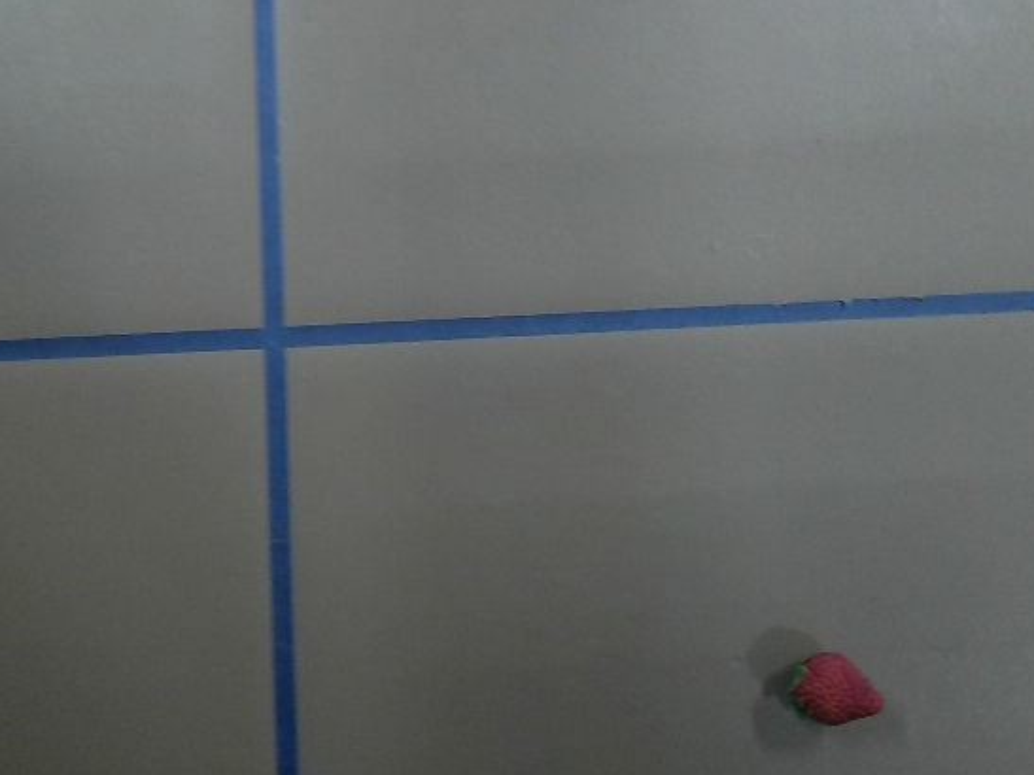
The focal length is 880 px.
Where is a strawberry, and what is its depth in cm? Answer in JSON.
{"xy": [834, 694], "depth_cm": 37.4}
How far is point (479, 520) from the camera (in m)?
0.405
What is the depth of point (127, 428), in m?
0.404
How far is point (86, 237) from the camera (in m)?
0.408
